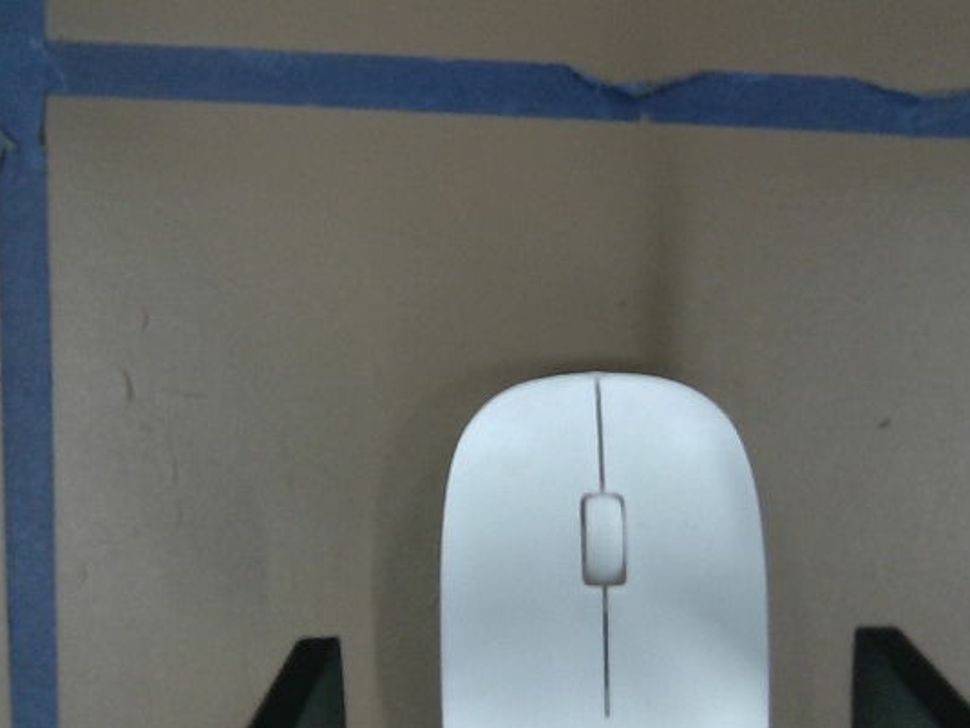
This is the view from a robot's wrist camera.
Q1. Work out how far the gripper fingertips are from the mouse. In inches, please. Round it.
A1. 1 in

